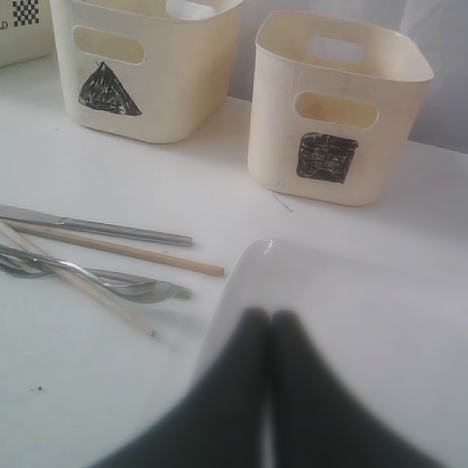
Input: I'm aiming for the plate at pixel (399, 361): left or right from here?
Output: right
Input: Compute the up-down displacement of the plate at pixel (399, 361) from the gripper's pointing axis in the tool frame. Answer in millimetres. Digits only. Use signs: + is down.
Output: 149
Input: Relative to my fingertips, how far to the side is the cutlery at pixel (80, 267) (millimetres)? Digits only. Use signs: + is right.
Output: -146
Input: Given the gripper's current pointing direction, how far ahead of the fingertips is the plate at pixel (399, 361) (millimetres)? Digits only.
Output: 187
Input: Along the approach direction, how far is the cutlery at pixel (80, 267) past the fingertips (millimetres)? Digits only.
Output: 240
